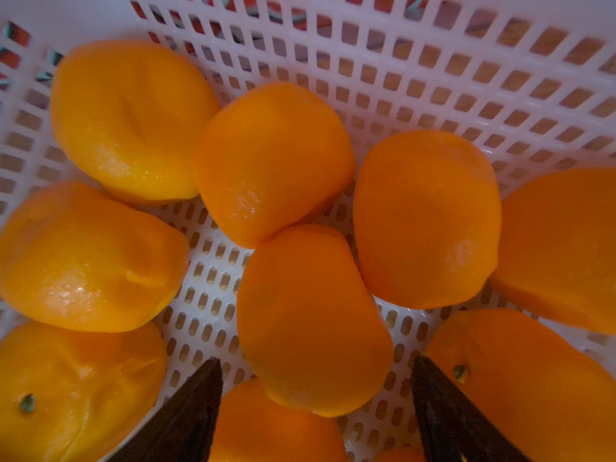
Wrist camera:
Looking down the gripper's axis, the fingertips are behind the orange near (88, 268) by 1 inch.
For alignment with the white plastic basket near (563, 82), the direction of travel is right.
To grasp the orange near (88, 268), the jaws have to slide left.
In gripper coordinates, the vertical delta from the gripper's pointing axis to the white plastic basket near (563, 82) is 4 inches up.
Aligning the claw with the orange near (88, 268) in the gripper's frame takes 4 inches left and 1 inch up.
